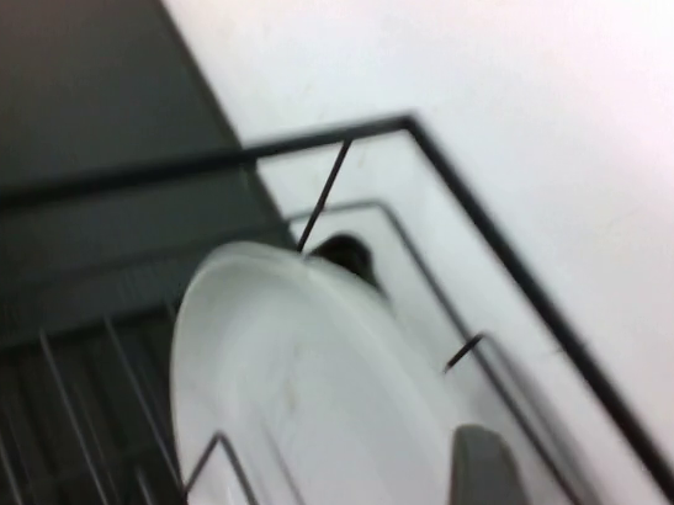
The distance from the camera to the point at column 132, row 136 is 41.8 cm.
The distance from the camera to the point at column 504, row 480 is 9.7 cm.
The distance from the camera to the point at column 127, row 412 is 32.0 cm.
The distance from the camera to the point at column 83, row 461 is 30.6 cm.
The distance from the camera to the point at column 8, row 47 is 43.1 cm.
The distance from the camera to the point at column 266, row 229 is 38.5 cm.
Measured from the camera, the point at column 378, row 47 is 39.9 cm away.
